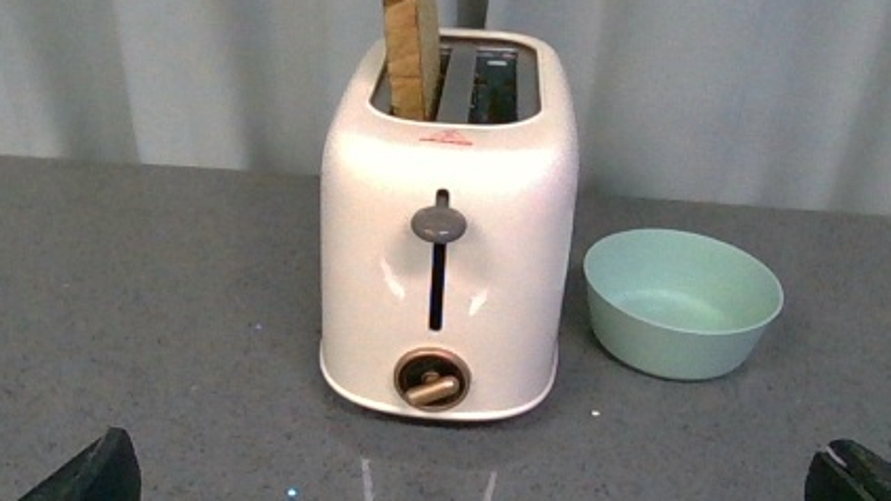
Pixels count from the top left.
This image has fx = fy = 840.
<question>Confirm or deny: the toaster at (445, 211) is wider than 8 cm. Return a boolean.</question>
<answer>True</answer>
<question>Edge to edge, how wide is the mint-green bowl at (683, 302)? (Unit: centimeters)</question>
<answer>11.3 cm</answer>
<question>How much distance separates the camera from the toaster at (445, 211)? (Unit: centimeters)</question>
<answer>36.5 cm</answer>
